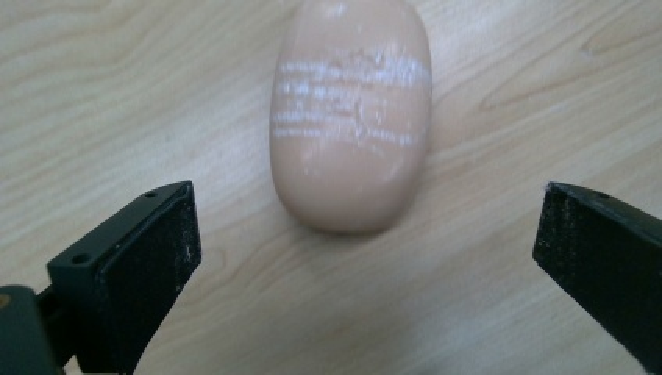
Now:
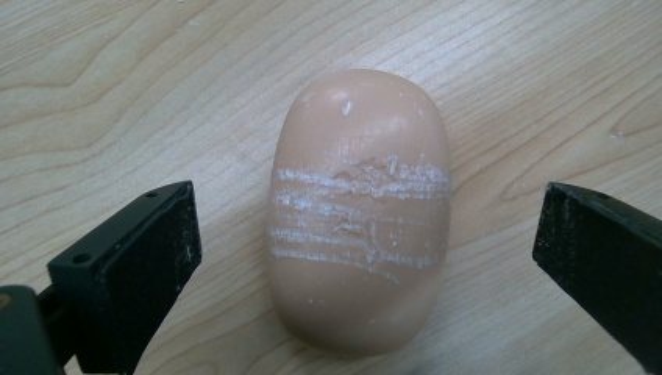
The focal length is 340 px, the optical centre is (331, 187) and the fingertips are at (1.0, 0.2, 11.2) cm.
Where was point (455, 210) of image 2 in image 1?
[438, 116]
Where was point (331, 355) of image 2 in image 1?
[328, 243]
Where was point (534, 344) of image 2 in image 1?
[511, 236]
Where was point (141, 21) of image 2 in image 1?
out of view
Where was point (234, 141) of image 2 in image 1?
[244, 55]
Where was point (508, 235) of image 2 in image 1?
[487, 140]
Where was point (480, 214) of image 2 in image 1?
[461, 122]
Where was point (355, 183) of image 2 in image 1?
[345, 71]
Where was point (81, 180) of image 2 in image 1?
[110, 91]
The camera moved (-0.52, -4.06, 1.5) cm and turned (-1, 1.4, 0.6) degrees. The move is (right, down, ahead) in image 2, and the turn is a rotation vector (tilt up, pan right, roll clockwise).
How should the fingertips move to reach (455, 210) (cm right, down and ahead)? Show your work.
Match in image 1: (438, 116)
Lens distortion: small
With the camera's turn undone = (438, 116) rotated by (1, -1.4, -0.6) degrees = (429, 109)
Disparity in y = 109 - 210 = -101 px
Pixels from centre = 109 - 187 = -78 px
Depth = (focal length * move down - pixels from centre * move ahead) / disparity = (340 * (-4.06) - (-78) * 1.5) / (-101) = (-1380.4 - (-117)) / (-101) = -1263.4 / (-101) = 12.5 cm
Right of the camera = (x - centre x) * depth / focal length = (455 - 331) * 12.5 / 340 = 4.6 cm
Down from the camera = (y - centre y) * depth / focal length = (210 - 187) * 12.5 / 340 = 0.8 cm
Offset = (right, down, depth) - fingertips = (4.6, 0.8, 12.5) - (1.0, 0.2, 11.2) = (3.6, 0.6, 1.3) cm
If I closed now, would that point be between the fingertips? maybe
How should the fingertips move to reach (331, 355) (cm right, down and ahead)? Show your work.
Match in image 1: (328, 243)
Lens distortion: small
With the camera's turn undone = (328, 243) rotated by (1, -1.4, -0.6) degrees = (320, 237)
Disparity in y = 237 - 355 = -118 px
Pixels from centre = 237 - 187 = 50 px
Depth = (focal length * move down - pixels from centre * move ahead) / disparity = (340 * (-4.06) - 50 * 1.5) / (-118) = (-1380.4 - 75) / (-118) = -1455.4 / (-118) = 12.3 cm
Right of the camera = (x - centre x) * depth / focal length = (331 - 331) * 12.3 / 340 = 0.0 cm
Down from the camera = (y - centre y) * depth / focal length = (355 - 187) * 12.3 / 340 = 6.1 cm
Offset = (right, down, depth) - fingertips = (0.0, 6.1, 12.3) - (1.0, 0.2, 11.2) = (-1.0, 5.9, 1.1) cm
If I closed now, would that point be between the fingertips? no
